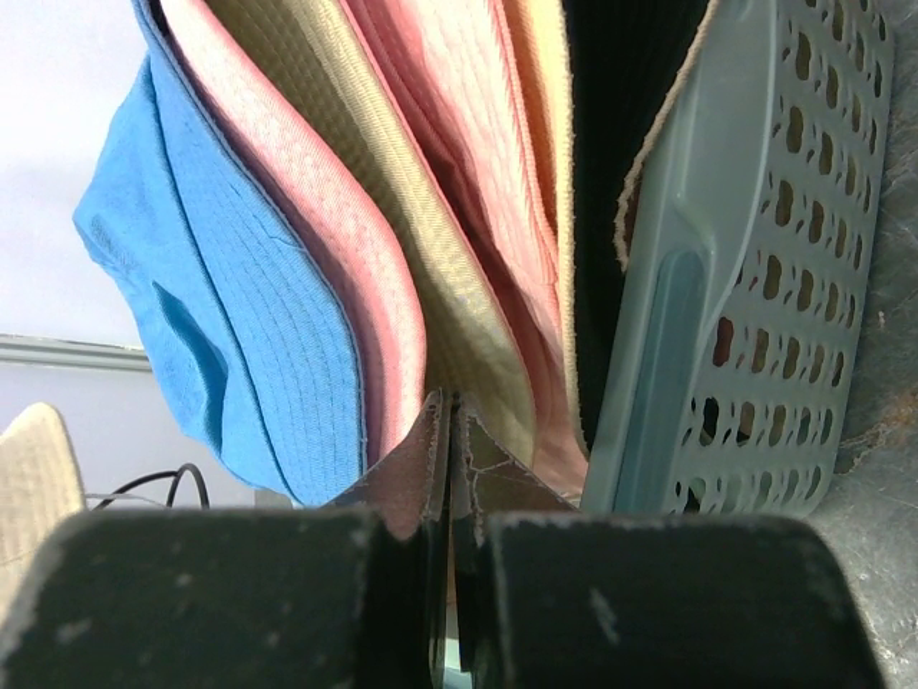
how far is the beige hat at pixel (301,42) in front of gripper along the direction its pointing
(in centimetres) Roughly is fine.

roughly 5 cm

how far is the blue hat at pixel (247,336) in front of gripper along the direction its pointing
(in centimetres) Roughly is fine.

roughly 3 cm

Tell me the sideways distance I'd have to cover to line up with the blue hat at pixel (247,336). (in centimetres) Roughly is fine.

left 6 cm

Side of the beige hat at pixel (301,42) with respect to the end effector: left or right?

left

